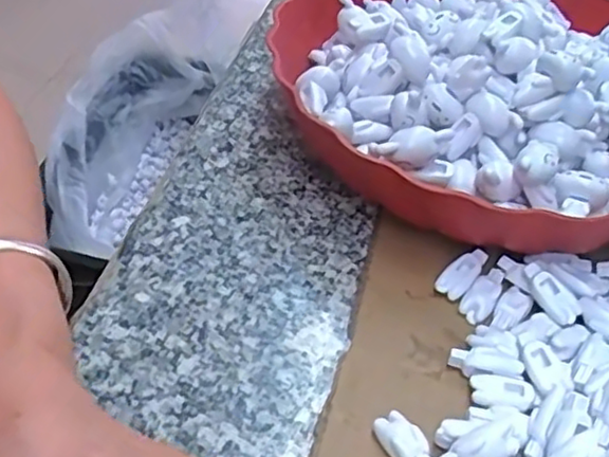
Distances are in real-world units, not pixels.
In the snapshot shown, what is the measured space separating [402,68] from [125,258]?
0.505 ft

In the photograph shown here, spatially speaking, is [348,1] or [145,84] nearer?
[348,1]

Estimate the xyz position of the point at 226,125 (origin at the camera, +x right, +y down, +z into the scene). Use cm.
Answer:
(-4.2, -5.6, 37.7)

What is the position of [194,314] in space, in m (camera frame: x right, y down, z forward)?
(-0.045, 0.035, 0.287)

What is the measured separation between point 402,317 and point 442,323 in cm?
1.7

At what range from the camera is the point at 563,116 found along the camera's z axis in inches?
12.34

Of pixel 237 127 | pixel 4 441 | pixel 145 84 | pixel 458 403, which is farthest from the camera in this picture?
pixel 145 84

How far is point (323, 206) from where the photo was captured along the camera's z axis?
0.340 m

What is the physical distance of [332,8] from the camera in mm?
388

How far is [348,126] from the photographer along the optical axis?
1.050 ft

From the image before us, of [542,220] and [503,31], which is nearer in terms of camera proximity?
[542,220]

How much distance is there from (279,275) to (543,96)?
14.5cm

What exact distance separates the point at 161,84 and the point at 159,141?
0.115 metres

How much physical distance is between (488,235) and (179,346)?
0.139 metres

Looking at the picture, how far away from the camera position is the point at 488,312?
0.963ft

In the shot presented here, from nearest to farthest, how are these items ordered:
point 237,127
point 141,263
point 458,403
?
point 458,403 < point 141,263 < point 237,127

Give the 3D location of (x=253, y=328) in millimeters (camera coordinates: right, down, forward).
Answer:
(-21, 41, 285)

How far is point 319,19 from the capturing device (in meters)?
0.397

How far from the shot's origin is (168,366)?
0.883 ft

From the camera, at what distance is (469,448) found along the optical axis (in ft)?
0.769

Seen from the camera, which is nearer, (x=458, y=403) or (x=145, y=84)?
(x=458, y=403)

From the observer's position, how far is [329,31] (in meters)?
0.396

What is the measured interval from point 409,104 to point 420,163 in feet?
0.089
